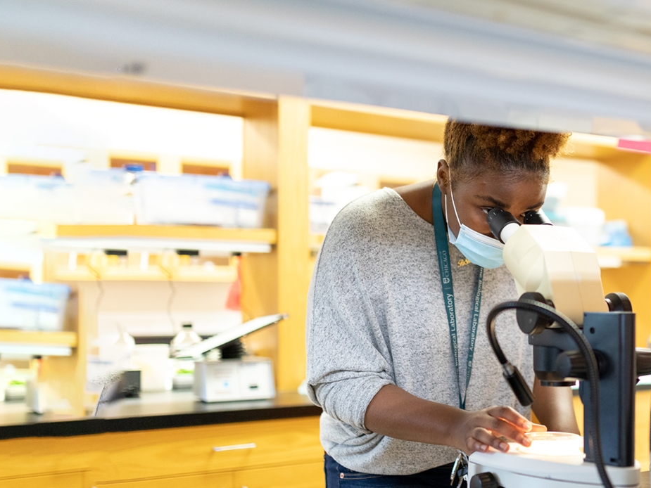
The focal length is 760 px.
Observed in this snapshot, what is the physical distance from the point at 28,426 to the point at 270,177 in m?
1.35

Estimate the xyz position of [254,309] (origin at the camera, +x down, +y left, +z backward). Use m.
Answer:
(0.28, 0.30, -3.25)

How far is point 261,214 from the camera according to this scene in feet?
10.0

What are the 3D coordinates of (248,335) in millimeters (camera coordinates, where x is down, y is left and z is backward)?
(383, 318, -3175)

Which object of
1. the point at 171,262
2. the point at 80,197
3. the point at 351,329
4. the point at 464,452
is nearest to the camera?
the point at 464,452

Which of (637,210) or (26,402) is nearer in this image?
(26,402)

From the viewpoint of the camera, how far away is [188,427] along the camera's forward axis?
8.14 ft

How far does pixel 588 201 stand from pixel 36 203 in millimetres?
3118

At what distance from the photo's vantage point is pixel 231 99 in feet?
10.2

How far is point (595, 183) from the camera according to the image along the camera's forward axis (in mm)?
4400

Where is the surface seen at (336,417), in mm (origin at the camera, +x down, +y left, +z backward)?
(307, -19, -1341)

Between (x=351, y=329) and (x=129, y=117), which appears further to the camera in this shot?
(x=129, y=117)

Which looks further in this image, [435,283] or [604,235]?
[604,235]

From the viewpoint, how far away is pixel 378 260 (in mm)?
1390

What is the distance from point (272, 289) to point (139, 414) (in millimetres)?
867

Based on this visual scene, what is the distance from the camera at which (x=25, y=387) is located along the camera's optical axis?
2.70 meters

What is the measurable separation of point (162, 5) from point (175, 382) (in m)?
2.60

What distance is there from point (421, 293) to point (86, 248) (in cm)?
184

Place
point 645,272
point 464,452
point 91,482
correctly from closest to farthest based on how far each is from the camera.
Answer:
point 464,452 < point 91,482 < point 645,272

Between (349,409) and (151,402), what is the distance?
5.20 feet

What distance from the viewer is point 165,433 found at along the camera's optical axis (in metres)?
2.46

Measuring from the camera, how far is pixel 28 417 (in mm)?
2391

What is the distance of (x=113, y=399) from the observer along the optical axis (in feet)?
8.84
